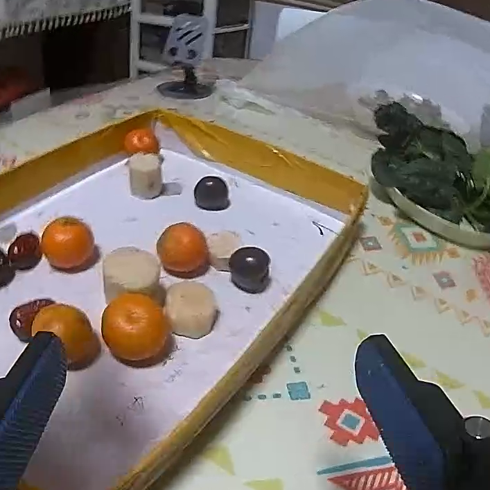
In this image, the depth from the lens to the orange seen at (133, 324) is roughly 212 mm.
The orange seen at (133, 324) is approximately 36 mm in width.
